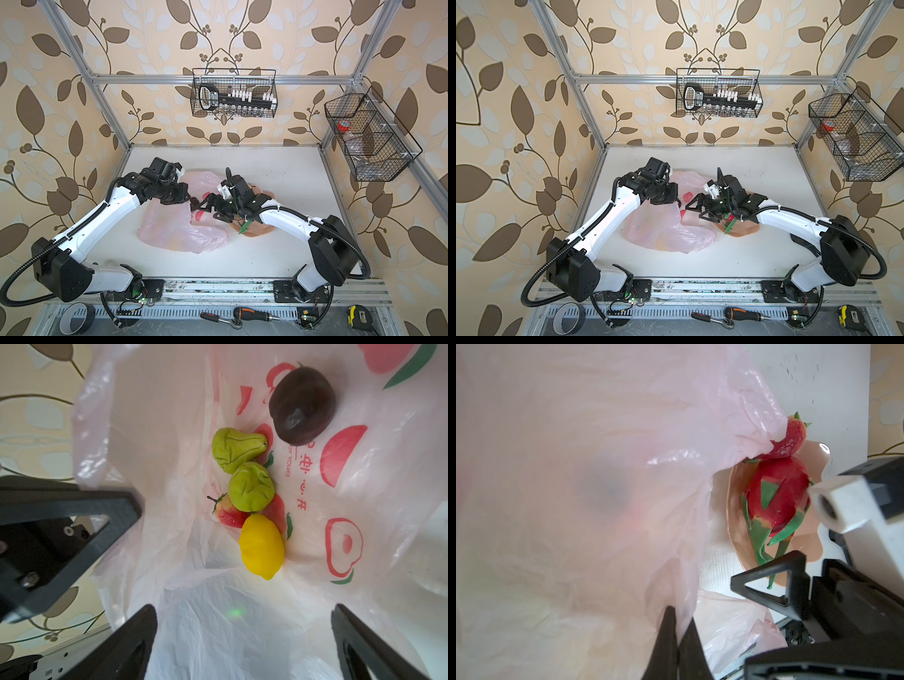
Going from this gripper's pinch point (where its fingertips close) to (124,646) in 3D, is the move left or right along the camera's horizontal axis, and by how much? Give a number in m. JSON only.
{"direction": "left", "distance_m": 0.048}

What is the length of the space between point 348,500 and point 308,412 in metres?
0.088

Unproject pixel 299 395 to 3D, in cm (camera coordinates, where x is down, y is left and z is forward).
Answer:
(-9.7, -6.8, 16.2)

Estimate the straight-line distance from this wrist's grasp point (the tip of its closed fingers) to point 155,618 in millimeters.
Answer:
45

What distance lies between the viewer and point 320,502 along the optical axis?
204 millimetres

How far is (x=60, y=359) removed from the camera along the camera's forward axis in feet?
1.470

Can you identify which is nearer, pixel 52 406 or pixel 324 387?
pixel 324 387

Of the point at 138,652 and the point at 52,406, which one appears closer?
the point at 138,652

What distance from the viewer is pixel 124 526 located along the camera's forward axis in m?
0.136

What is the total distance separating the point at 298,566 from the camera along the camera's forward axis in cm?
24.8

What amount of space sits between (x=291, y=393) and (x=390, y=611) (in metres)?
0.208

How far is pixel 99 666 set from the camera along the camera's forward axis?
0.067 meters

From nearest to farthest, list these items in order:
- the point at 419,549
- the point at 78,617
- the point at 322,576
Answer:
1. the point at 419,549
2. the point at 322,576
3. the point at 78,617

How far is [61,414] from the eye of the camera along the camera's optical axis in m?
0.477

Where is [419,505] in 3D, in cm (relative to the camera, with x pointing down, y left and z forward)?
(-0.5, -14.9, 13.0)

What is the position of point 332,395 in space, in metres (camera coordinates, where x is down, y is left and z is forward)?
(-0.098, -0.098, 0.160)

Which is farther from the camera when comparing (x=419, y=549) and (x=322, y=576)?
(x=322, y=576)

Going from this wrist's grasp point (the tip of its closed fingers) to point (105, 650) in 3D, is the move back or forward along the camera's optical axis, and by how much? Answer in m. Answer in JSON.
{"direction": "back", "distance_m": 0.024}

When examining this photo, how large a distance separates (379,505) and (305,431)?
9.1cm

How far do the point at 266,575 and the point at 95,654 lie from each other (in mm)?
220

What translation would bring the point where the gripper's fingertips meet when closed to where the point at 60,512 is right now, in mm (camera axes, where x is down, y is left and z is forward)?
(-49, 92, 9)

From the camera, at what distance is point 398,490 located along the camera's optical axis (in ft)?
0.456

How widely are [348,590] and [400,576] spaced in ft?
0.178

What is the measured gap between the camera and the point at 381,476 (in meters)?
0.147

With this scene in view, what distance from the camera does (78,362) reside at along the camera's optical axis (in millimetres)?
463

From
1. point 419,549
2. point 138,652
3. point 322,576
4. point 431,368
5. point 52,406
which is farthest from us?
point 52,406

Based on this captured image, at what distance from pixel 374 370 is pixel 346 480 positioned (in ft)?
0.277
